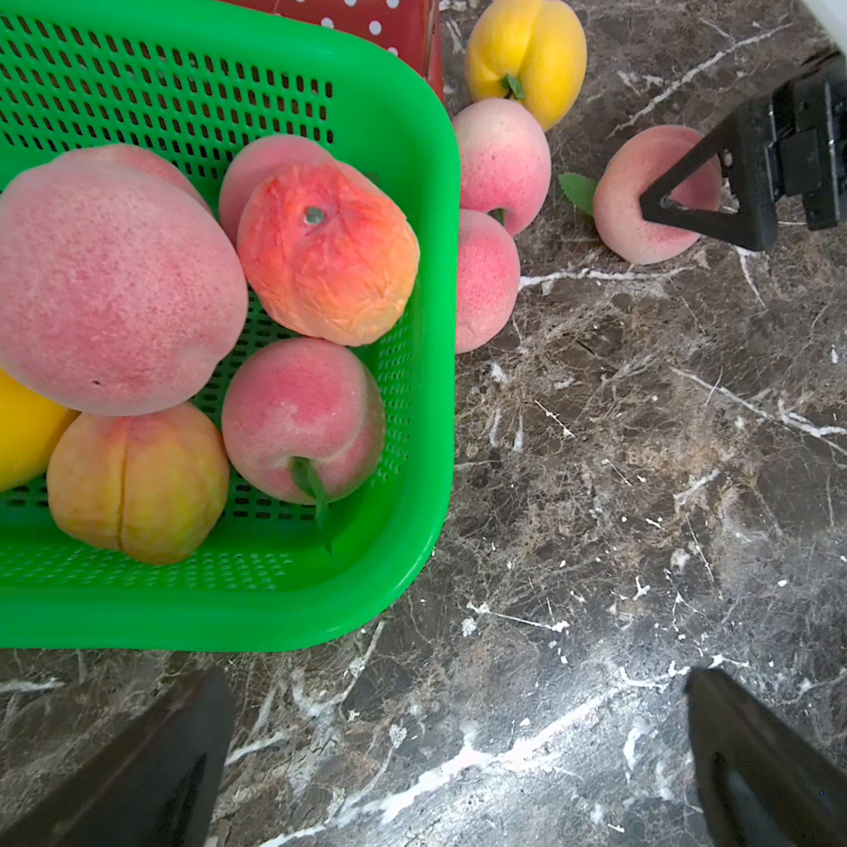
Operator: What distance lies between the green basket at pixel x=442, y=308 and the tips of the gripper? A rough figure will do. Answer in a sentence.
Robot: The separation between the fingertips and the green basket at pixel x=442, y=308 measures 6 inches.
